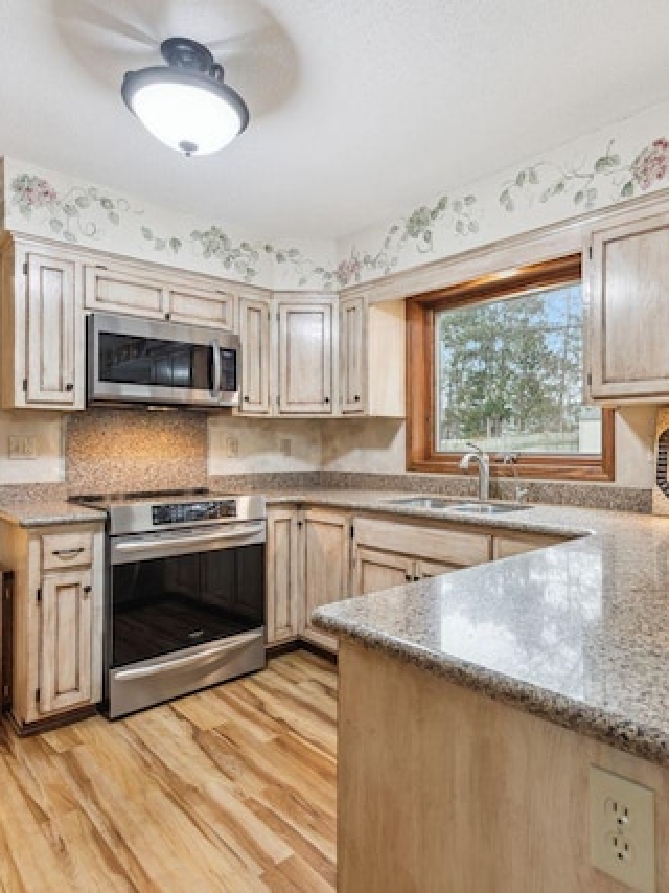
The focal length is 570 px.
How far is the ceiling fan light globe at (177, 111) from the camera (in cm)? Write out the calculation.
Opposite edges: (124, 80), (246, 129)
Physical size ≈ 41.2 cm
Apparent size = √((246 - 124)² + (129 - 80)²) = 131 px
Distance from the camera = focal length × physical size / apparent size = 570 × 41.2 / 131 = 179.3 cm
